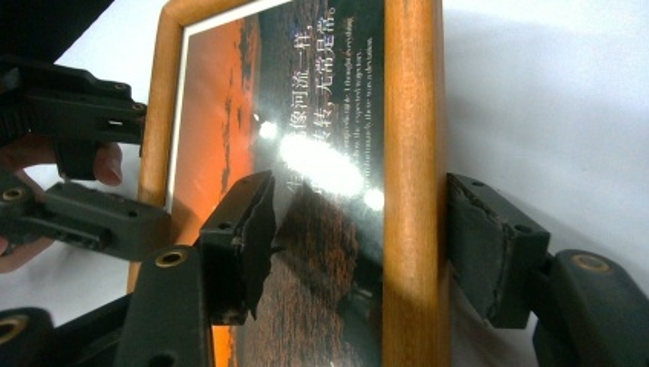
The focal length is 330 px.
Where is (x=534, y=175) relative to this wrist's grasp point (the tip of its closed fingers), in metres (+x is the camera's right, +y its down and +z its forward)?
(0.064, -0.009, 0.002)

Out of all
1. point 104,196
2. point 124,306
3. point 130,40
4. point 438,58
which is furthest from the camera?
point 130,40

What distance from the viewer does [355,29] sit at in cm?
9.5

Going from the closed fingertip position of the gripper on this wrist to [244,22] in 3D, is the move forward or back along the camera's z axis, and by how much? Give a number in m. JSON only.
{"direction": "forward", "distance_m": 0.022}

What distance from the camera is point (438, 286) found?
0.251 ft

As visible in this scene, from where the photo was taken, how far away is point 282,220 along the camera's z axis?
10.0cm

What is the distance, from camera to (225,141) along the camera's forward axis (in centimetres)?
12.4

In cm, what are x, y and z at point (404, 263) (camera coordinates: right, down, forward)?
(1.9, 1.9, 7.7)

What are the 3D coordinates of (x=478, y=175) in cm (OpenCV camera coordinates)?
(5.8, -0.3, 12.4)

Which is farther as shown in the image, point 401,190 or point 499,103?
point 499,103

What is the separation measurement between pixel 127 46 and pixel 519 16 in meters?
0.36

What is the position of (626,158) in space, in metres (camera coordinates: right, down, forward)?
(0.096, -0.008, 0.105)

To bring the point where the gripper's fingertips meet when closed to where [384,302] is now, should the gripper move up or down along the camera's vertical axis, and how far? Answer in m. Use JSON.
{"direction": "down", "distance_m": 0.022}

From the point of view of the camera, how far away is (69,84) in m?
0.17

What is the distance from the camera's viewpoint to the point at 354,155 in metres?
0.09

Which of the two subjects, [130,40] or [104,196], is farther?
[130,40]

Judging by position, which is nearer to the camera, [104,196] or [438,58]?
[438,58]

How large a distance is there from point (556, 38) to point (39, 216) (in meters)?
0.20

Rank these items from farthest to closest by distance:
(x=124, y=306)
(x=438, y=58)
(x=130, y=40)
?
(x=130, y=40), (x=438, y=58), (x=124, y=306)

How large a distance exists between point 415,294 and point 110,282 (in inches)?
7.40

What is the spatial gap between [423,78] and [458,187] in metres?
0.03

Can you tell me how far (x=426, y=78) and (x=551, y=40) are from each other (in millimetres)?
91

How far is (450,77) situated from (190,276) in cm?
13.6

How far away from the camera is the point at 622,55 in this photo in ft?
0.39

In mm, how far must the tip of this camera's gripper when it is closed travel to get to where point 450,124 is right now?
60

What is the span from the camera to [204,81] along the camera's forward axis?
14.1 centimetres

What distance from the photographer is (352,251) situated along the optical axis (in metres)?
0.09
